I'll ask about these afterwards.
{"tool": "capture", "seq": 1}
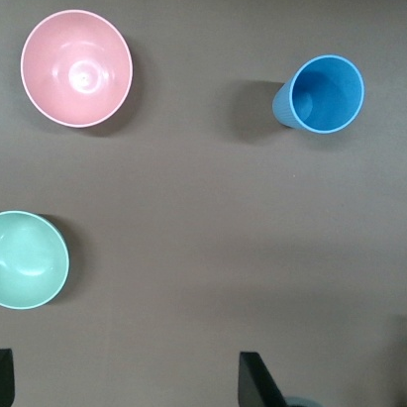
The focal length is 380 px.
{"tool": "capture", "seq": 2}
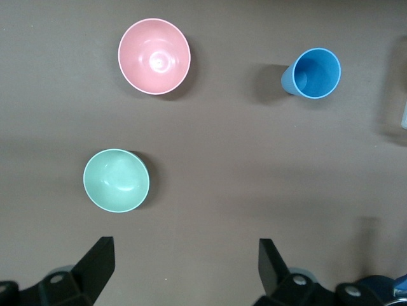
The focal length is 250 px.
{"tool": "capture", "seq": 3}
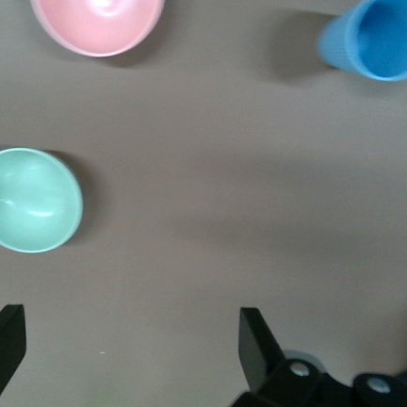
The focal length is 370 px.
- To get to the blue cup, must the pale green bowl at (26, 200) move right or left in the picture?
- Right
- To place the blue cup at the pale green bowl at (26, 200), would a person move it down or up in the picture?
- Down
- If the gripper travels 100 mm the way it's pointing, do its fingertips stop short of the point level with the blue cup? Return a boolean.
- True
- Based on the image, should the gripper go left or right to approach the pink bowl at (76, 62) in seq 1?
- Left
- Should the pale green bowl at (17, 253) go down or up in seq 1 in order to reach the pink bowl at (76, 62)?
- Up
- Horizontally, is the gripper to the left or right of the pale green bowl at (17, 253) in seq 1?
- Right
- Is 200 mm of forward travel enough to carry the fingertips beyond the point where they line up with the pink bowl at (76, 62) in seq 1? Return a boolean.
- False
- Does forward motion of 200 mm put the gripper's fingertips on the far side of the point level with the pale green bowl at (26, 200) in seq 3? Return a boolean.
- False
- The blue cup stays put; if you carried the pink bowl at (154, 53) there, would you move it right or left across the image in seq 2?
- Right
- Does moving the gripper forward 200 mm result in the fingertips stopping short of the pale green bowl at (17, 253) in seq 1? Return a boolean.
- True
